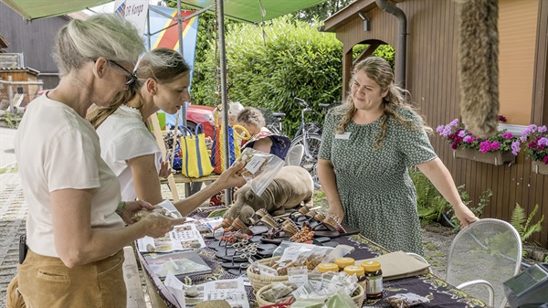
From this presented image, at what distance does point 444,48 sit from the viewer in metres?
6.20

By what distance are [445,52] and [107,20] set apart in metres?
5.40

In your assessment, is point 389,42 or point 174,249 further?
point 389,42

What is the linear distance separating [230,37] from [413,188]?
12.4 metres

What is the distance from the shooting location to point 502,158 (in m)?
5.14

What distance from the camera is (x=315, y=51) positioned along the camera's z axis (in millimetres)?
11391

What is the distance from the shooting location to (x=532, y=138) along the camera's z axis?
4766 mm

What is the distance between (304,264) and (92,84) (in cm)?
109

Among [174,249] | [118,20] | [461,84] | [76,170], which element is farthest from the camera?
[174,249]

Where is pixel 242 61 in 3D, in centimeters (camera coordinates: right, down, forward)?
(-83, -244, 1318)

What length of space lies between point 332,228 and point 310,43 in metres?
9.10

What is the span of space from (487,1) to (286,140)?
4568mm

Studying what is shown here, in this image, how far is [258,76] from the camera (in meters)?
12.6

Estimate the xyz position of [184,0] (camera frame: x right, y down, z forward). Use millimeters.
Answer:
(-1452, -2477, 8055)

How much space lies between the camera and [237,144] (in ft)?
17.7

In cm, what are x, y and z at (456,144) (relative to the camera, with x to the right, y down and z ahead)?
(209, -10, 571)

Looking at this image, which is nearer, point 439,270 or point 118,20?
point 118,20

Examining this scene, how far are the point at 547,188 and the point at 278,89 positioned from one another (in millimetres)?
7360

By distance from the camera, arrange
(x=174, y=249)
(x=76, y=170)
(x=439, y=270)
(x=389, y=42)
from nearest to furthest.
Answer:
(x=76, y=170) < (x=174, y=249) < (x=439, y=270) < (x=389, y=42)

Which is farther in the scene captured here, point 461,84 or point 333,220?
point 333,220

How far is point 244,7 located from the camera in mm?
7836

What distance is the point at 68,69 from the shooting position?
1.51 m

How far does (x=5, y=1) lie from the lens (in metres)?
6.35
